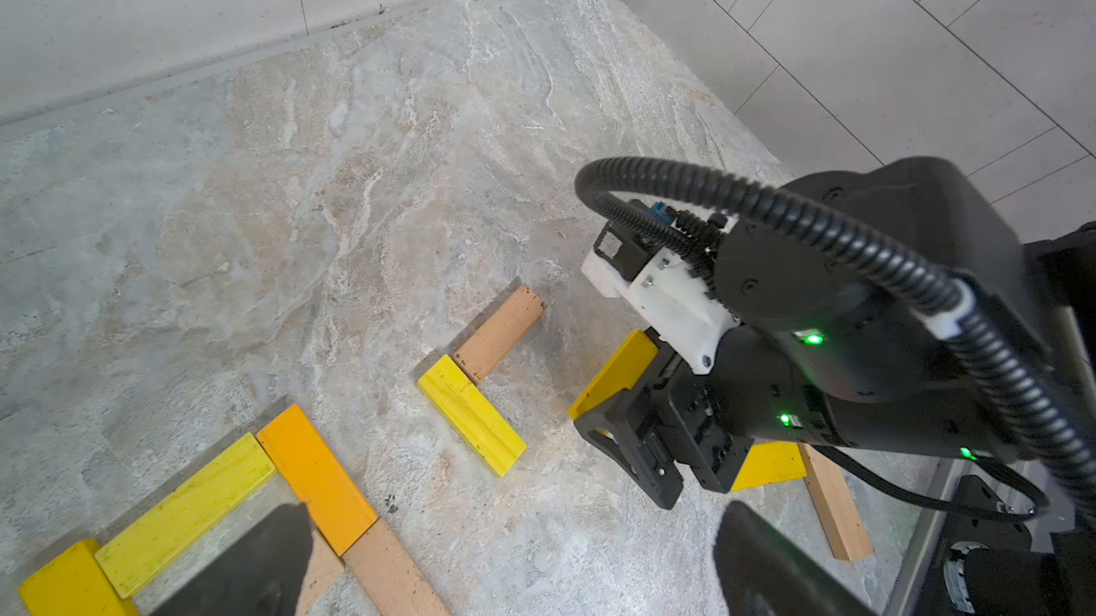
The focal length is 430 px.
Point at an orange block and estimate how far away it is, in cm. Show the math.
Pixel: (340, 511)
Edges: (274, 419), (359, 538)
Size in pixels = sqrt((359 - 274)^2 + (538 - 419)^2) = 146 px
Real size ≈ 8.8 cm
Depth = focal length * real size / size in pixels = 430 * 8.8 / 146 = 25.9 cm
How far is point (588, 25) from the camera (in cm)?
55.7
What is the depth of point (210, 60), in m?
0.39
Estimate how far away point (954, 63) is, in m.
0.46
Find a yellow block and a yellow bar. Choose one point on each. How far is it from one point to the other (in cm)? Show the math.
Yellow block: pixel (157, 537), depth ≈ 24.0 cm
Yellow bar: pixel (494, 439), depth ≈ 31.2 cm
Difference in the image plane ≈ 18.8 cm
Depth difference = 31.2 - 24.0 = 7.2 cm
Straight-line distance = sqrt(difference in the image plane^2 + depth difference^2) = sqrt(18.8^2 + 7.2^2) = 20.1 cm
